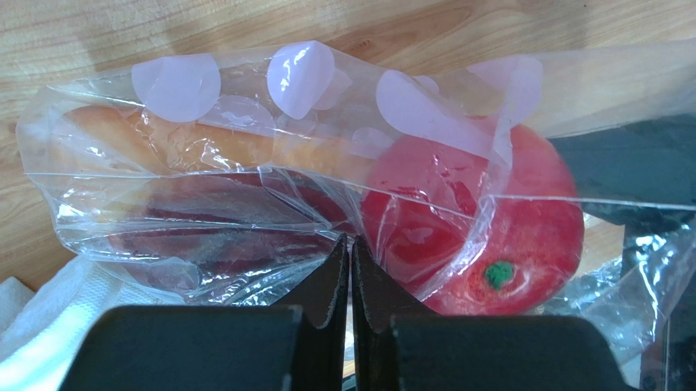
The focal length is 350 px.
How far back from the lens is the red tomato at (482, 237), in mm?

That's 114 mm.

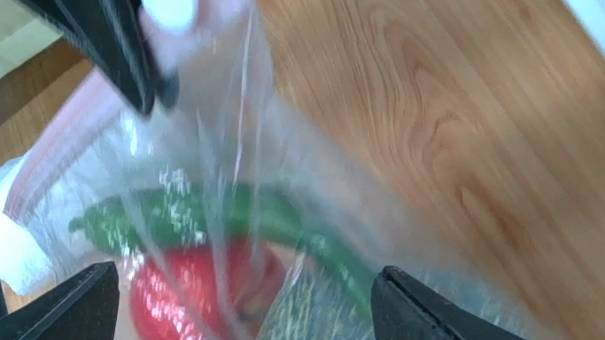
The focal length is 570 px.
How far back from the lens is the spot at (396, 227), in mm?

That's 356 mm.

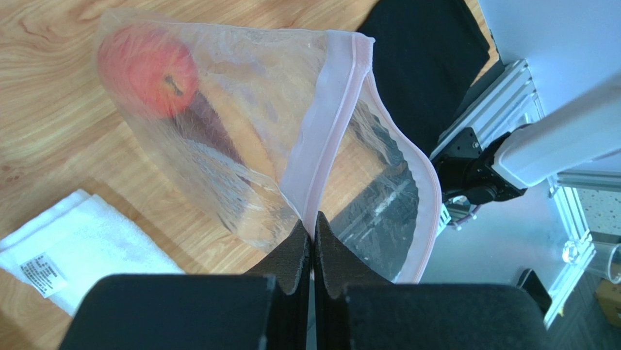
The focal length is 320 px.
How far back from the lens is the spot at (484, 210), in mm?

That's 608 mm.

